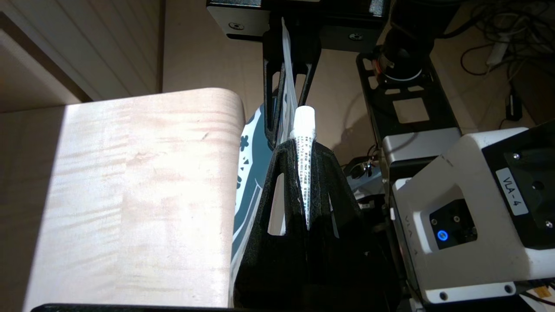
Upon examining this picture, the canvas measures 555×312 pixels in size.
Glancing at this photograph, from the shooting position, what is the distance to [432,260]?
38.7cm

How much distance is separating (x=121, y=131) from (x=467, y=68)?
147.7 cm

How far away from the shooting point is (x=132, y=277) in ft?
0.857

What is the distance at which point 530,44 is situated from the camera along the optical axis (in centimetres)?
130.4

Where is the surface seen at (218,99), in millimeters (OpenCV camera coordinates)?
(-72, -71, 343)

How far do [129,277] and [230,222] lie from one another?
0.342 feet

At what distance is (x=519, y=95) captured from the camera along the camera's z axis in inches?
48.53

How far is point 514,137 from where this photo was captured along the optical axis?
0.245 m

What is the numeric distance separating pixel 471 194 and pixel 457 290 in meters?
0.212

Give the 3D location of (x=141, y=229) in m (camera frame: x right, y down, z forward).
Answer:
(-0.136, 0.071, 0.279)

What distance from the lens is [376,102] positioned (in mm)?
555

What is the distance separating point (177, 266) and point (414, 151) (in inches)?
16.70

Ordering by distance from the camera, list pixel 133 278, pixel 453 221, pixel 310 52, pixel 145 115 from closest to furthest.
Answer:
pixel 310 52
pixel 133 278
pixel 145 115
pixel 453 221

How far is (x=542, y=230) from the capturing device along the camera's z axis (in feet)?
0.716

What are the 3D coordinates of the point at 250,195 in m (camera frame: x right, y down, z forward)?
(-0.020, 0.027, 0.203)

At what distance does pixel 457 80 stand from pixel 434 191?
3.802ft

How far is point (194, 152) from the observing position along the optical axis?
31.4 cm

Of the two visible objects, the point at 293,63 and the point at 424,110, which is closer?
the point at 293,63

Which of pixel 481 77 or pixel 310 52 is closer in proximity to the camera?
pixel 310 52

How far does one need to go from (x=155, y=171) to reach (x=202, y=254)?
10.4 centimetres

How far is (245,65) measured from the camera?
132.4 centimetres

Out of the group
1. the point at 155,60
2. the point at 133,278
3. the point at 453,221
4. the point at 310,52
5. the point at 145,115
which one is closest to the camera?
the point at 310,52

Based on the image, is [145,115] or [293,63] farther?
[145,115]
